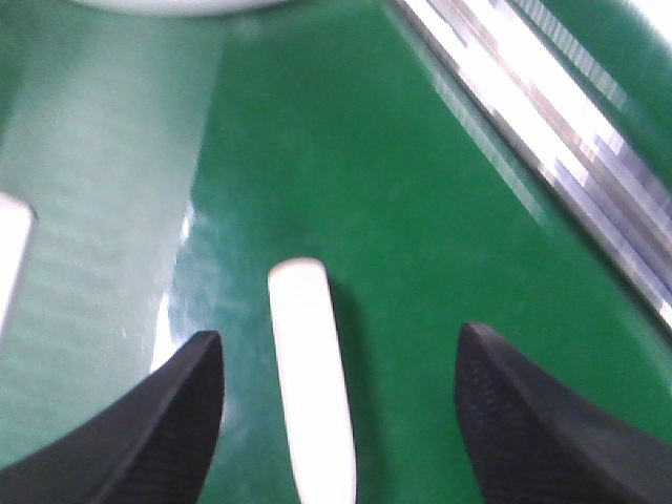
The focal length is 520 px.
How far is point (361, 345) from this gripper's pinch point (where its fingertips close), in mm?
259

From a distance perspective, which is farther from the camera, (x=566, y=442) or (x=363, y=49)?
(x=363, y=49)

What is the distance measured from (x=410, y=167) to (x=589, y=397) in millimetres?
210

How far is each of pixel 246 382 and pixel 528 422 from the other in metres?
0.309

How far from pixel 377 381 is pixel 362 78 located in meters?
0.248

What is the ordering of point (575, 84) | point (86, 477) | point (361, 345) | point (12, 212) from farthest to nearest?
point (575, 84) > point (12, 212) > point (361, 345) > point (86, 477)

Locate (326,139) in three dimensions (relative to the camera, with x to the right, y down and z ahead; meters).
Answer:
(-0.009, -0.077, 0.424)

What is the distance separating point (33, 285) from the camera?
0.390 metres

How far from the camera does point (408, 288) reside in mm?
386

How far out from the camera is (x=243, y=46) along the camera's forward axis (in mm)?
450

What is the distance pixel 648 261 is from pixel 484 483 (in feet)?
1.137

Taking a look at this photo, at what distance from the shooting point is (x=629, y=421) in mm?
356

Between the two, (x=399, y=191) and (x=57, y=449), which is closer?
(x=57, y=449)

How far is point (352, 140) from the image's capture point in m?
0.424

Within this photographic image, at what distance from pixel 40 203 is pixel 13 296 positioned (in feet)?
0.245

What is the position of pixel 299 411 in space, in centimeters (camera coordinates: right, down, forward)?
(-2.2, 10.5, 30.7)

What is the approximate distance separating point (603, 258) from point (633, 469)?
0.362 m

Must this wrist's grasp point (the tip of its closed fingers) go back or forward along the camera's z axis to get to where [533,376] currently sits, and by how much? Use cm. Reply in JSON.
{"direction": "back", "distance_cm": 2.8}

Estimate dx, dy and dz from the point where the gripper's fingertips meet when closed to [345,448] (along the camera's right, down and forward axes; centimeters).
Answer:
(0.5, 9.5, 18.1)

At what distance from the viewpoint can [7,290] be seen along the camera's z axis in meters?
0.388

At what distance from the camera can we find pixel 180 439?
0.090 metres

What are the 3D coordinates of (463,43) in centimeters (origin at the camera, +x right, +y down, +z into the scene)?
(10.9, -16.4, 45.0)

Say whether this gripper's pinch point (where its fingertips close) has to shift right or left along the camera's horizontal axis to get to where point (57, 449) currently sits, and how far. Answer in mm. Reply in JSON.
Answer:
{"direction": "left", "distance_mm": 38}

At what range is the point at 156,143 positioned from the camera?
0.424 metres

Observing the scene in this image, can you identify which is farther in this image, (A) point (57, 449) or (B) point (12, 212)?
(B) point (12, 212)

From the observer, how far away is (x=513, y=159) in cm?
41.6

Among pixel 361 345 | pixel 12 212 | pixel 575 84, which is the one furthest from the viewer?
pixel 575 84
